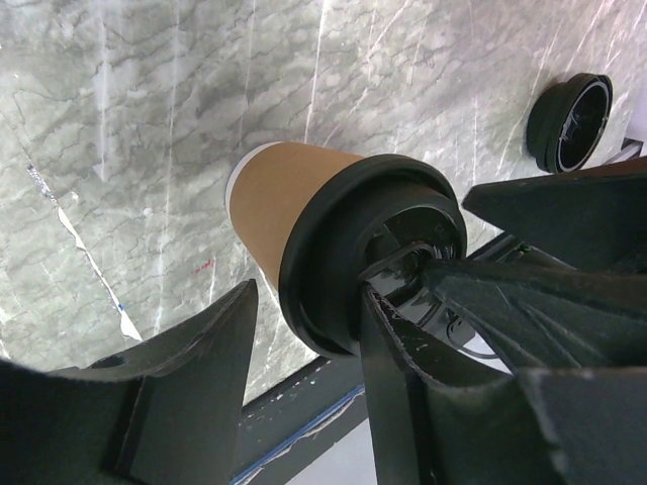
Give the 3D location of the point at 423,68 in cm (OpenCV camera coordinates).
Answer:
(6.6, -11.6, 25.9)

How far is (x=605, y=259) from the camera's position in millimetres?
171

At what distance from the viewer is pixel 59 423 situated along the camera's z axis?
0.146 feet

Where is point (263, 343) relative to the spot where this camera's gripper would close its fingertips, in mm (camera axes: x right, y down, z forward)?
(-36, 52, 131)

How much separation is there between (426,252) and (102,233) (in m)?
0.149

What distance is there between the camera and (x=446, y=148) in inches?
12.09

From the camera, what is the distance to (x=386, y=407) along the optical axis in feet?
0.276

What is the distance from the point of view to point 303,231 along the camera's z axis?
135 millimetres

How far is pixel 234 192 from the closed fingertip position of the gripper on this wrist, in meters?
0.077

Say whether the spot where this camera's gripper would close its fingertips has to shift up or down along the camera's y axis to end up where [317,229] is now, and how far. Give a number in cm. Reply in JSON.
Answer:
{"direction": "up", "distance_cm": 2.3}

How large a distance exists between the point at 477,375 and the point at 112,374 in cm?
6.2

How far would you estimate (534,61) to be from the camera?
325 mm

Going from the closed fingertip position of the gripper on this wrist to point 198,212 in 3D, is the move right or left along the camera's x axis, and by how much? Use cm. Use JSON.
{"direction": "left", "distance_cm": 6.0}

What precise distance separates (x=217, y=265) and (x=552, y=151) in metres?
0.297

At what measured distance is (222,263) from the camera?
0.764 ft

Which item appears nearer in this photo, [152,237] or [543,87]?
[152,237]

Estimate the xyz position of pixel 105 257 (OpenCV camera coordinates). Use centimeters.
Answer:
(-10.6, 0.6, 19.2)

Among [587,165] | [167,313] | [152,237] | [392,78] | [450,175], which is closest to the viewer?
[152,237]

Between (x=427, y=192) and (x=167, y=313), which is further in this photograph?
(x=167, y=313)

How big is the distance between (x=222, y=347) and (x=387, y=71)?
20.7cm

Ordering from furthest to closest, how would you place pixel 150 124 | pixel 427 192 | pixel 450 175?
pixel 450 175
pixel 150 124
pixel 427 192

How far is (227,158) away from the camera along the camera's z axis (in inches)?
8.16

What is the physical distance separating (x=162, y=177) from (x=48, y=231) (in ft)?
0.179

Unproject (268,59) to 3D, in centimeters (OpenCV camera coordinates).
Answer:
(-2.7, -9.3, 19.7)

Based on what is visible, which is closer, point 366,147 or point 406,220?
point 406,220

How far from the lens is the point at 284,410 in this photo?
0.326 meters

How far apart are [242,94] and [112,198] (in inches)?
3.15
